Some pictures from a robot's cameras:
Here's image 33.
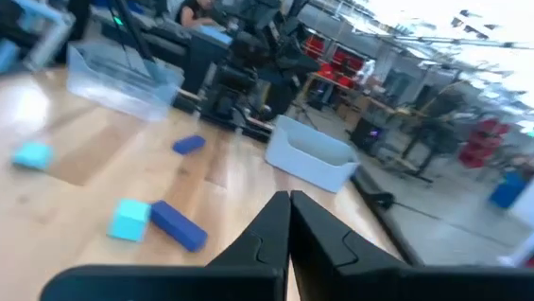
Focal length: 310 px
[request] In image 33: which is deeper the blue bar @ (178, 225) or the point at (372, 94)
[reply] point at (372, 94)
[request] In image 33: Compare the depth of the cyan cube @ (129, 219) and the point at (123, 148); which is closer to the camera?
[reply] cyan cube @ (129, 219)
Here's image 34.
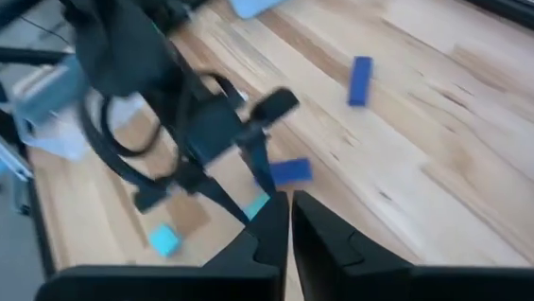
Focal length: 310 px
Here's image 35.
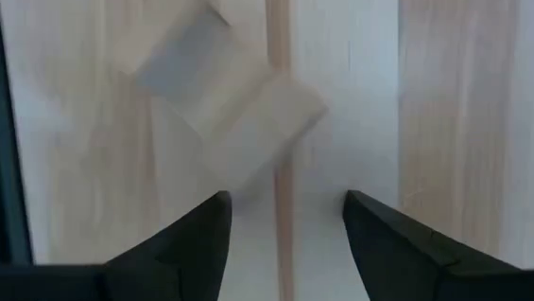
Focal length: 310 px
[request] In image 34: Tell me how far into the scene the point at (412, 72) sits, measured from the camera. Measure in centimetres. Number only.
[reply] 43.0
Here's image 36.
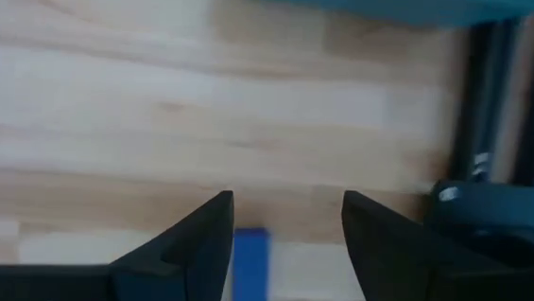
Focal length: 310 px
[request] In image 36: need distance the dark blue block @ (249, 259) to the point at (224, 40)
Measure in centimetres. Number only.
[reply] 14.4
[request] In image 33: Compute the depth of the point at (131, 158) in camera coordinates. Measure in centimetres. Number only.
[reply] 44.7
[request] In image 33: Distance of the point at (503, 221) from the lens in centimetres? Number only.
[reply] 462.8
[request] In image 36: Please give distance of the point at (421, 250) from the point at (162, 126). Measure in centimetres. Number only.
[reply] 17.3
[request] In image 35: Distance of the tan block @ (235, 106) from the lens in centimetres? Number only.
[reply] 10.6
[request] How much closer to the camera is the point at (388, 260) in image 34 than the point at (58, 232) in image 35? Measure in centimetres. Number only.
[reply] 5.4
